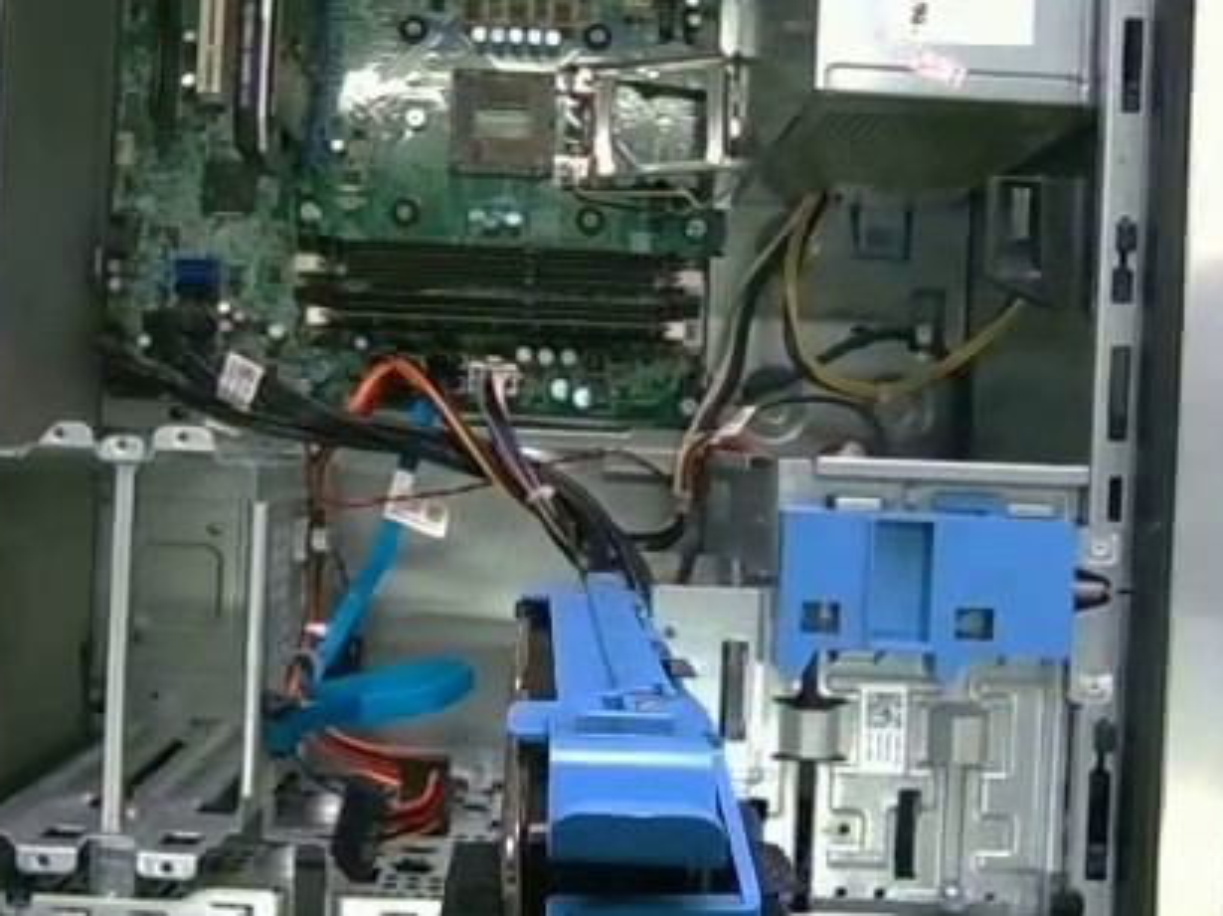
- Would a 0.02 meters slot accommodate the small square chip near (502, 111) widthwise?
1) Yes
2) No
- 2
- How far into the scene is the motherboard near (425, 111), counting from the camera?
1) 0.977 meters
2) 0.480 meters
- 2
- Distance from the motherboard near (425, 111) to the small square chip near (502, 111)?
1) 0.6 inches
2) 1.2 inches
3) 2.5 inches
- 2
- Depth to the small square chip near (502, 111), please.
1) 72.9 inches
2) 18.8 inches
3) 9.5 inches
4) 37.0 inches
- 2
